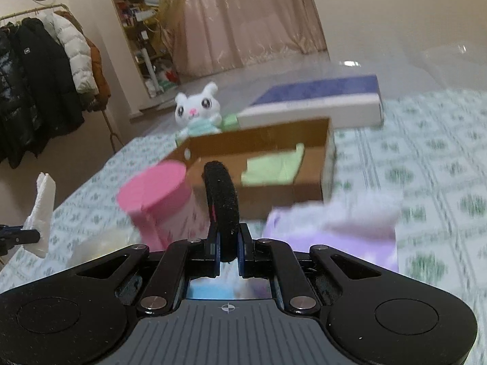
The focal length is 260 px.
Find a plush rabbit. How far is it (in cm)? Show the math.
Pixel: (197, 111)
Endpoints: (175, 114), (220, 107)
Size in the image = sqrt((220 - 175)^2 + (114 - 107)^2) = 46 px
Physical size: about 12.2 cm
Depth = focal length * physical size / size in the image = 260 * 12.2 / 46 = 69.0 cm
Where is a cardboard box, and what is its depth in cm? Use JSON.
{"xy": [352, 101], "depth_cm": 49.7}
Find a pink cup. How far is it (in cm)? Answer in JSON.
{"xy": [159, 200], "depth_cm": 25.3}
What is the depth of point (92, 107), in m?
1.23
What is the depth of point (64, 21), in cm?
98.6
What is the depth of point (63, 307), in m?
0.05
